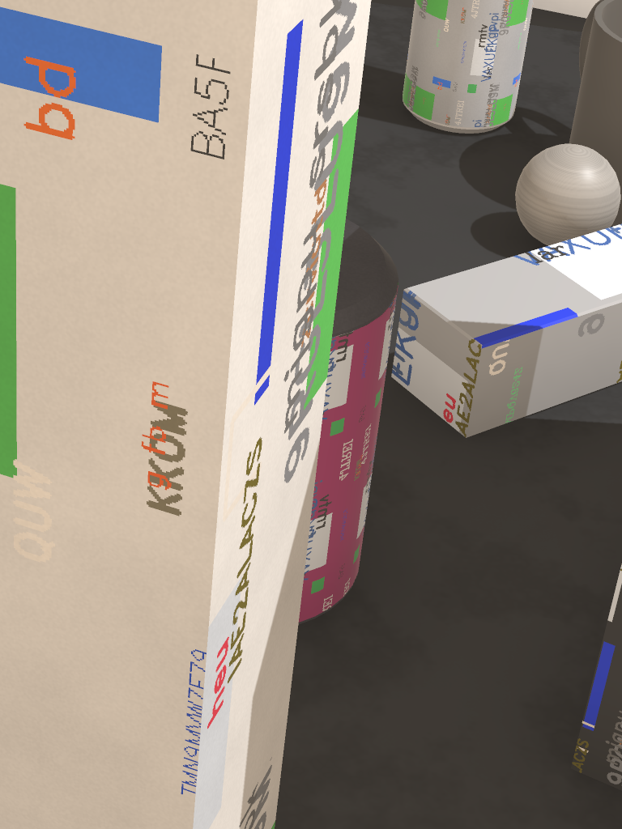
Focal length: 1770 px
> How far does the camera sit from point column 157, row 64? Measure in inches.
10.3
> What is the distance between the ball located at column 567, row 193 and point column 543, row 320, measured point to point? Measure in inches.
4.4
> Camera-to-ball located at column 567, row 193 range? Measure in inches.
27.8
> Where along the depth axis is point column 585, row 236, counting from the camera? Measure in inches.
26.2
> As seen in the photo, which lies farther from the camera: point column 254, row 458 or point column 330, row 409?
point column 330, row 409
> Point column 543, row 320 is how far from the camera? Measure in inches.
24.1
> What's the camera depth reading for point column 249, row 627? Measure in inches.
13.7
